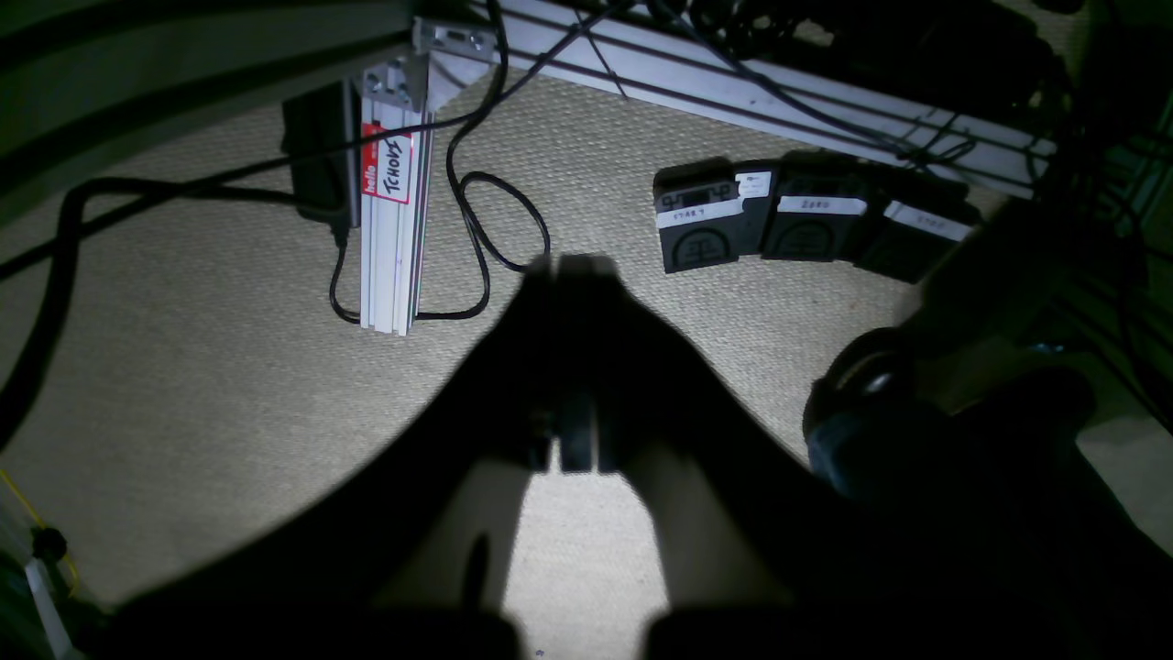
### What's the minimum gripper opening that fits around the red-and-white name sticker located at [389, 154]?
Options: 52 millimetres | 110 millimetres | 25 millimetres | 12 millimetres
52 millimetres

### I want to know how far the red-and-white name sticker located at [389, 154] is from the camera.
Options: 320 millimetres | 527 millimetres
527 millimetres

